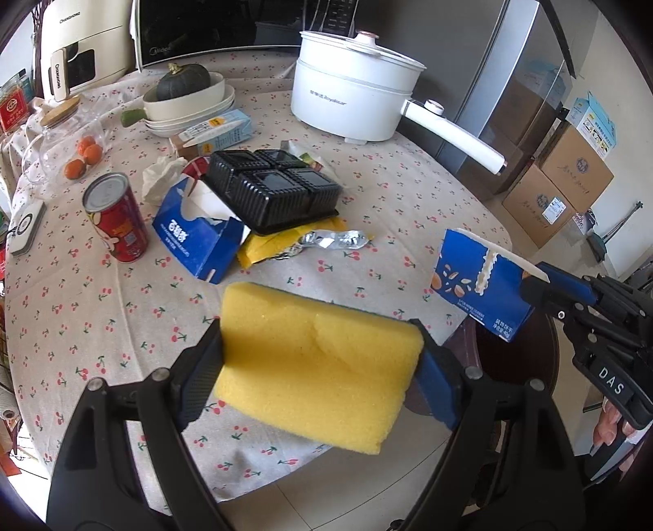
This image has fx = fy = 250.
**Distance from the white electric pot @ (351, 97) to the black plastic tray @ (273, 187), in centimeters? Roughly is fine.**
~25 cm

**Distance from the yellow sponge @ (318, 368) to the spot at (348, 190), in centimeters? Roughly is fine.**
~27 cm

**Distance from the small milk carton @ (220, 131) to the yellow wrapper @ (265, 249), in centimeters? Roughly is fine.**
~21 cm

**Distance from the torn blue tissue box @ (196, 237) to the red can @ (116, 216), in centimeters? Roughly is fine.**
~8 cm

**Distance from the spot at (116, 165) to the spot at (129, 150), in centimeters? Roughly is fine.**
~4 cm

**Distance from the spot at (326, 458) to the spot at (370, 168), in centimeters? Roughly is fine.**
~54 cm

